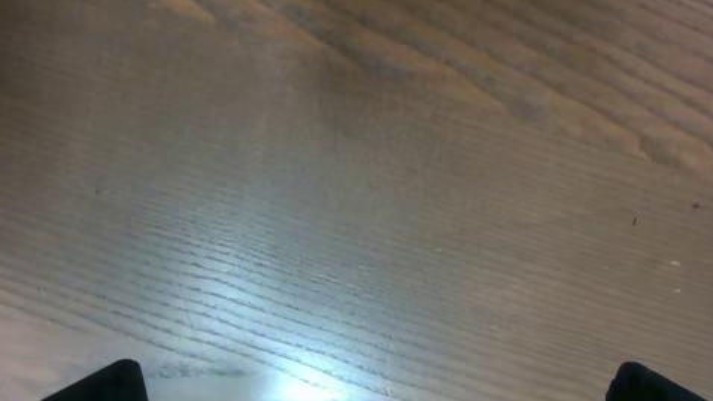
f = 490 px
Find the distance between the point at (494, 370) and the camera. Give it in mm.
Close to 285 millimeters.
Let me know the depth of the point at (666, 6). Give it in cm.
Roughly 26.0 centimeters from the viewpoint.
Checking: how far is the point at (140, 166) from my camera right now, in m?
The point at (140, 166) sits about 0.263 meters away.
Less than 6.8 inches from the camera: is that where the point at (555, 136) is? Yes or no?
no
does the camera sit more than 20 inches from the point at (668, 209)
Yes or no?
no
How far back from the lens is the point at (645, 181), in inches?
The depth is 10.7 inches.
